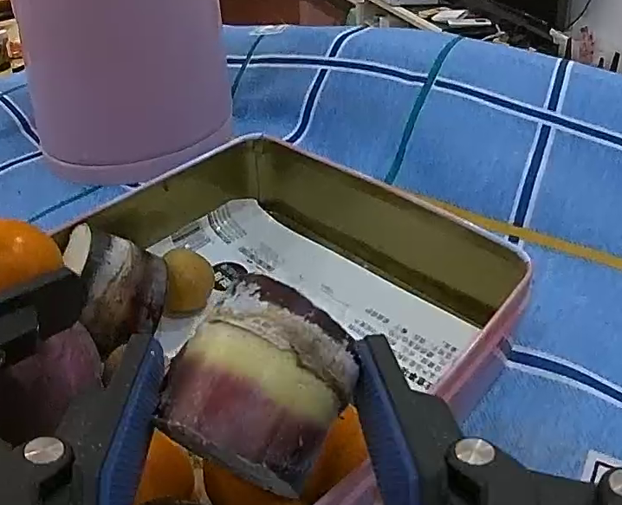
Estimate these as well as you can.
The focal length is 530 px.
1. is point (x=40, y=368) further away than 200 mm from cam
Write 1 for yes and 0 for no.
0
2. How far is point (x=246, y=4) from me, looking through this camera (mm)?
That's 3661 mm.
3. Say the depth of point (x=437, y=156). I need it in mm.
Roughly 297 mm.
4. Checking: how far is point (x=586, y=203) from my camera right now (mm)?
Estimated at 260 mm.
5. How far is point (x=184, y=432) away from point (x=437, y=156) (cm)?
My estimate is 24.1 cm.
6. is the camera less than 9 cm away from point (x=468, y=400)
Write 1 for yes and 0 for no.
0
